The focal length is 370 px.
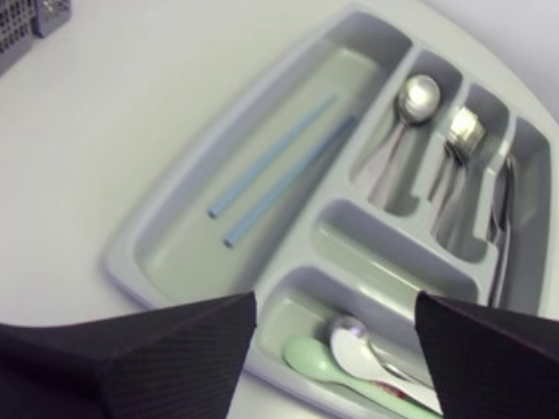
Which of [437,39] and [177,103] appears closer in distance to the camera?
[177,103]

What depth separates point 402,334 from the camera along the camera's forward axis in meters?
0.209

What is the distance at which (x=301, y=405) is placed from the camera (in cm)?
20.0

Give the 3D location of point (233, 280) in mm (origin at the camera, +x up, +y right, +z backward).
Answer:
(-45, -30, -230)

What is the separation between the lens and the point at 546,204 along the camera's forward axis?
10.97 inches

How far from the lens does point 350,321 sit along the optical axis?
8.49 inches

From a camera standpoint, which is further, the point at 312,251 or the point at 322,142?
the point at 322,142

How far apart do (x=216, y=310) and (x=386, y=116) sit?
0.991 ft

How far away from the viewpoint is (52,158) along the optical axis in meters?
0.241

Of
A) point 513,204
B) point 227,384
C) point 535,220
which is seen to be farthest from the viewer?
point 513,204

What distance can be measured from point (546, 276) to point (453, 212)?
4.03 inches

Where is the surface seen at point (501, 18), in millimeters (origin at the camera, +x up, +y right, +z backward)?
(355, 391, -508)

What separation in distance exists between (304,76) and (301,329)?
0.763 feet

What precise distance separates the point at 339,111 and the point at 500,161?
166mm

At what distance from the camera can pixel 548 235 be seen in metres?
0.255

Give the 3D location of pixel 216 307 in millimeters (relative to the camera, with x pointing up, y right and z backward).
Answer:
(-25, -17, -90)

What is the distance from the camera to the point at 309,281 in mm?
214

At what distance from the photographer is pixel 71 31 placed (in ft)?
1.026

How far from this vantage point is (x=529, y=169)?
33.4 cm

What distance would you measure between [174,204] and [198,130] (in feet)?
0.286

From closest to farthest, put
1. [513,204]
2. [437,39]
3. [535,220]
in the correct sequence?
[535,220] → [513,204] → [437,39]

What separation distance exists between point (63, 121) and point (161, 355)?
27.2 cm

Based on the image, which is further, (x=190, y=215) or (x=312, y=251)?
(x=190, y=215)
